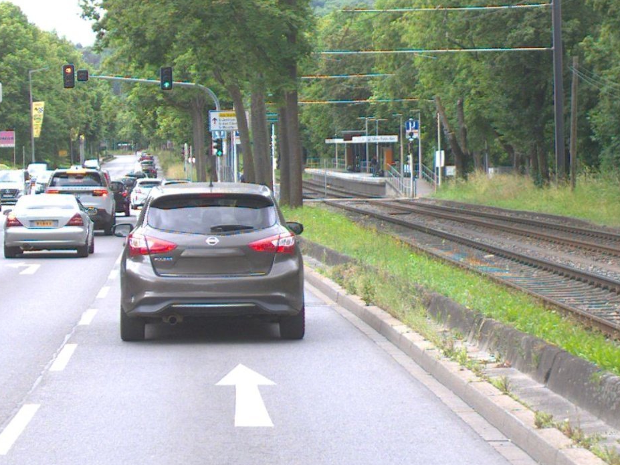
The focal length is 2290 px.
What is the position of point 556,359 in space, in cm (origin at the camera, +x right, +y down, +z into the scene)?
(167, 85, 1554)

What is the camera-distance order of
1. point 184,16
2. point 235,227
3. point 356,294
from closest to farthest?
point 235,227 → point 356,294 → point 184,16

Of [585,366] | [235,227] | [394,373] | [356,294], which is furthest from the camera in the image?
[356,294]

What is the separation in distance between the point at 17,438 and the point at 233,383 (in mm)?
4090

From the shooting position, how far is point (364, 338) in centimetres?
2222

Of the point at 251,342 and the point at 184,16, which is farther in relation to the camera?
the point at 184,16

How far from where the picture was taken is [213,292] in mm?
20726

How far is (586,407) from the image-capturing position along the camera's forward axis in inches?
552

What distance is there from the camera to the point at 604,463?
11.5 metres

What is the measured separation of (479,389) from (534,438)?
282 centimetres

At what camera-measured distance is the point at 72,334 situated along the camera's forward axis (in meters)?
23.3

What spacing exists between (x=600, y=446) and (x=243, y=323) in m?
9.86

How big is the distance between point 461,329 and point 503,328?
221 centimetres

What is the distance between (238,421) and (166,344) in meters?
6.66

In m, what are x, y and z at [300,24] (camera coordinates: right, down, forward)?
(-0.27, -5.75, 63.67)

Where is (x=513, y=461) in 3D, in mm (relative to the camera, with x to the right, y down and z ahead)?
(1117, 1246, 12579)

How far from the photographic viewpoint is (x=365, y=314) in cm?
2642

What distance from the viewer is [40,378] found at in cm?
1818

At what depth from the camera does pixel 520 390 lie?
1517cm

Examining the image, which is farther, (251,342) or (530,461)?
(251,342)

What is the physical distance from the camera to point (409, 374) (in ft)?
60.2

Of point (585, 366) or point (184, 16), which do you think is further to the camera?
point (184, 16)

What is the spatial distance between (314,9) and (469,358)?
154 ft
